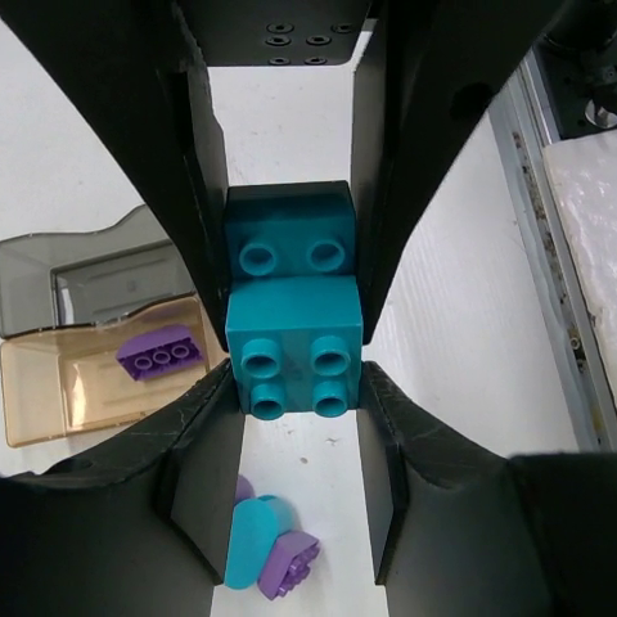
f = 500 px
Please check if the square teal brick at (296, 327)'s width goes beyond 60 mm.
No
How long is the small purple studded brick at (158, 352) at its longest point (mm)? Just the number.
61
Which sits closer to the camera, the small purple studded brick at (158, 352) or the square teal brick at (296, 327), in this frame?
square teal brick
